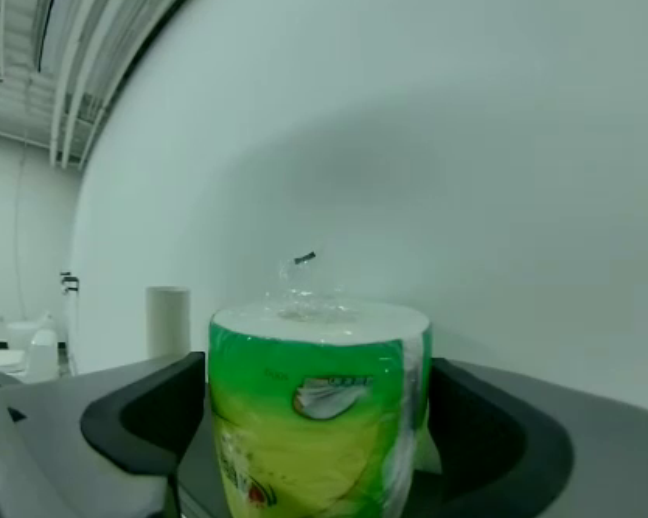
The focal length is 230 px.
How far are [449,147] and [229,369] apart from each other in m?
0.147

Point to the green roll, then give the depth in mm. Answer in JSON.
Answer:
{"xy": [311, 436], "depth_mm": 68}

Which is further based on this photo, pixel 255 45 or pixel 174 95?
pixel 174 95

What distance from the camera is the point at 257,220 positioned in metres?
0.190

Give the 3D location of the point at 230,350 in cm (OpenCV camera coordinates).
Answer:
(-2.7, 2.7, 6.4)

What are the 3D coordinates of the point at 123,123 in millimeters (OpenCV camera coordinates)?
(-809, -534, 668)

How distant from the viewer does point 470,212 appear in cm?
11.1

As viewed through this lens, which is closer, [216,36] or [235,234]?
[235,234]

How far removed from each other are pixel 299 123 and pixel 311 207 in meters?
0.076

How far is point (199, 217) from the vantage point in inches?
9.41

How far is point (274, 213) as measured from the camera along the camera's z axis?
180 mm

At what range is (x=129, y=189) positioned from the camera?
1.416 ft

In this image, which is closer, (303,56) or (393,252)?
(393,252)

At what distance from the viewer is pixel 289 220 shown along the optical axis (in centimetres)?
17.2

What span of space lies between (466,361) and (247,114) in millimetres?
273

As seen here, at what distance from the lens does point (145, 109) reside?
479 mm

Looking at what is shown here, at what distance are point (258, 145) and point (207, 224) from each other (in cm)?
10.0

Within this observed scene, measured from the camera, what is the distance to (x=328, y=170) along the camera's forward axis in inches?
6.14
